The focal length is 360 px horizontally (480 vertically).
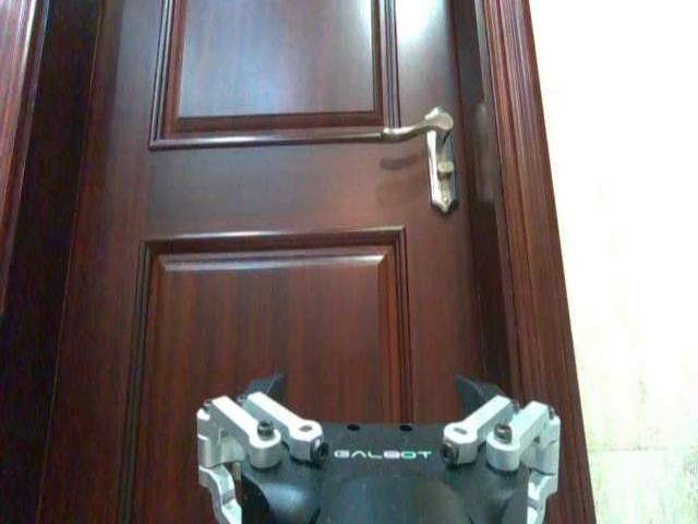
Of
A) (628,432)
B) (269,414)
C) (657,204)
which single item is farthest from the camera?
(657,204)

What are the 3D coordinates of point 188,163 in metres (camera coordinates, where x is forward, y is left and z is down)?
(0.602, 0.282, -0.127)

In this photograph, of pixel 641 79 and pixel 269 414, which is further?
pixel 641 79

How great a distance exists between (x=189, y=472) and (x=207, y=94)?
1.532 feet

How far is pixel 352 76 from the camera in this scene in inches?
25.10

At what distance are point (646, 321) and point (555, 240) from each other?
138mm

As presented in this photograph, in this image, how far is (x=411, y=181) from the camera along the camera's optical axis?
23.47 inches

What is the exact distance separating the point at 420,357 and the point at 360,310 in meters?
0.106

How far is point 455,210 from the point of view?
58.4cm

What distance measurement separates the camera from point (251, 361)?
54.3cm

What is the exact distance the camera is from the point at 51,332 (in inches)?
20.44

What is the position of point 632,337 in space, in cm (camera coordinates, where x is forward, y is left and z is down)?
(45.2, -35.5, 7.2)

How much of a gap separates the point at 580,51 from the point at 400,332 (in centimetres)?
42.0

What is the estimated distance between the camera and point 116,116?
616 mm

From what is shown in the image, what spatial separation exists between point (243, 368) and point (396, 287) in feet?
0.832

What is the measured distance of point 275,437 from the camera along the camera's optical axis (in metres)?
0.134

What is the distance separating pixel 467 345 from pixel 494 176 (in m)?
0.193

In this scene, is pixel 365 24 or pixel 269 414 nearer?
pixel 269 414

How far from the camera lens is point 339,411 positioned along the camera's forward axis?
0.530 meters

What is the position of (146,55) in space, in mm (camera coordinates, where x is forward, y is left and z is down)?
(641, 376, -281)

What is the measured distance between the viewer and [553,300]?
0.447 meters

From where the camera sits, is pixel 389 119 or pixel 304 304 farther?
pixel 389 119

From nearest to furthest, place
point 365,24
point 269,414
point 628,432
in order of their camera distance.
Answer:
1. point 269,414
2. point 628,432
3. point 365,24
